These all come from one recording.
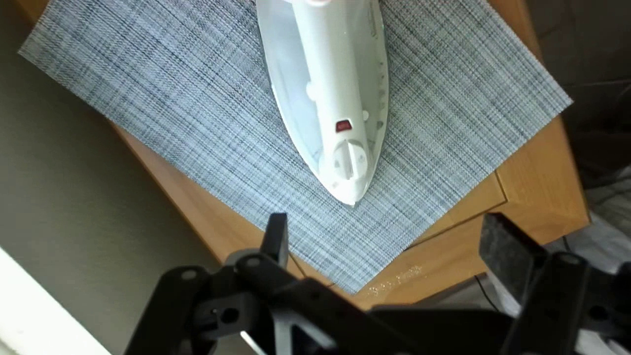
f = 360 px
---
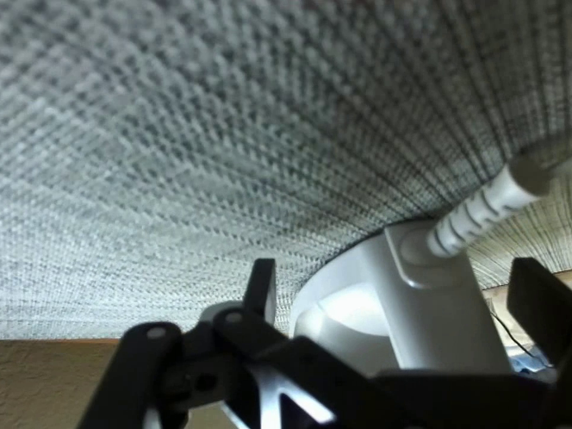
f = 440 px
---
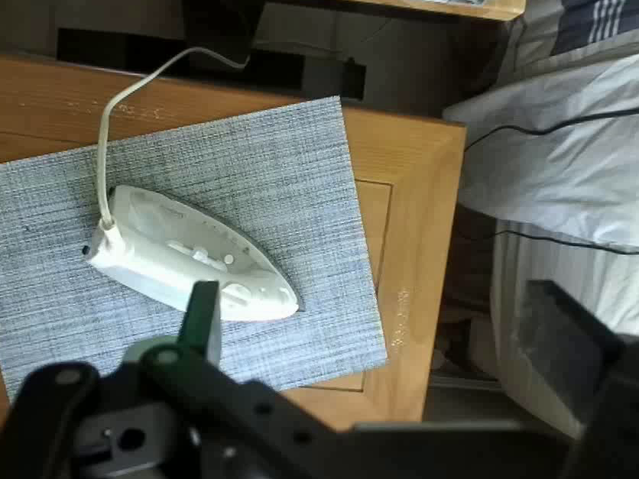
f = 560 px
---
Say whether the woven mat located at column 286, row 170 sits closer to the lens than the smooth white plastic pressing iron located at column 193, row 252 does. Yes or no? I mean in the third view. no
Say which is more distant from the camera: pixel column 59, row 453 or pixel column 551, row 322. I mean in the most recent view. pixel column 551, row 322
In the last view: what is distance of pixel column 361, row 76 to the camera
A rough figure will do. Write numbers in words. one thousand two hundred seventy-two millimetres
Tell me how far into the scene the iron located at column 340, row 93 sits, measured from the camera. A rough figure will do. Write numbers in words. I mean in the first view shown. two hundred forty-four millimetres
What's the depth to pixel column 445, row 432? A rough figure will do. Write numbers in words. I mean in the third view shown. one hundred one millimetres
